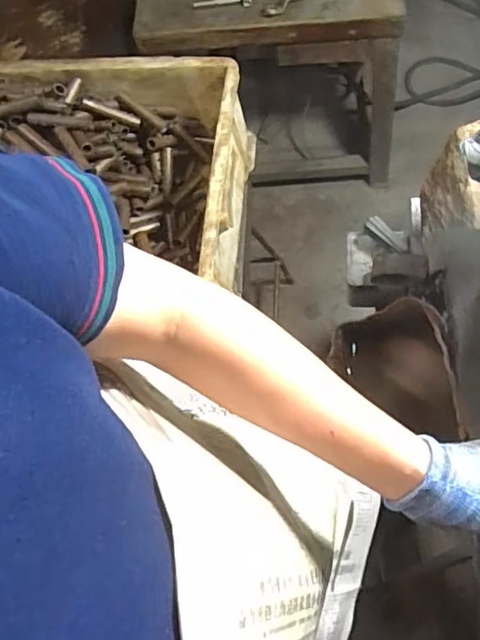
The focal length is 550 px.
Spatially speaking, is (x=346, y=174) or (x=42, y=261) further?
(x=346, y=174)

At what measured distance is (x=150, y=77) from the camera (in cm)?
71.9

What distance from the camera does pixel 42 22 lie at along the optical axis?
1305 millimetres

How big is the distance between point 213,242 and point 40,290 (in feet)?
1.172

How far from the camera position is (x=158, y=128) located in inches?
29.17

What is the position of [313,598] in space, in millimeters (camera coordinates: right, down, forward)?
(56, 195, 422)

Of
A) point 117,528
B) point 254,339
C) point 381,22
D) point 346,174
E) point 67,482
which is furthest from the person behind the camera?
point 346,174

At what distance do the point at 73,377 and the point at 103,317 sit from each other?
4.0 cm

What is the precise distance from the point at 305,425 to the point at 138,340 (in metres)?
0.126

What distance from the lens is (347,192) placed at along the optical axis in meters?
1.536

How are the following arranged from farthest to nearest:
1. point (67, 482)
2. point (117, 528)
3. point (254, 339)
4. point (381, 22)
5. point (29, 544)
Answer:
point (381, 22) → point (254, 339) → point (117, 528) → point (67, 482) → point (29, 544)

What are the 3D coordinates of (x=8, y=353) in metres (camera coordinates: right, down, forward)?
(-0.089, 0.011, 0.234)

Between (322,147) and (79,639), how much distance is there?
1.587 metres

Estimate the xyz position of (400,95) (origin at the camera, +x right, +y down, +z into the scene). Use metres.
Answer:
(0.492, -0.692, 1.547)

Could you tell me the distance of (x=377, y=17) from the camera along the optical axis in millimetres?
903

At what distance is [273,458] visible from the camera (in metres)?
0.493

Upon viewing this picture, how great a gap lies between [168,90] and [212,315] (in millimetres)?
505

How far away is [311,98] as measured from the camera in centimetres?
155.2

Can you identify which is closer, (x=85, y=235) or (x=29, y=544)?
(x=29, y=544)

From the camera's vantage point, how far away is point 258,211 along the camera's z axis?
1.565 meters

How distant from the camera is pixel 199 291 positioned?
1.191 ft

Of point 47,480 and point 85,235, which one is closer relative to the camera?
point 47,480

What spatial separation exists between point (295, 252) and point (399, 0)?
29.14 inches
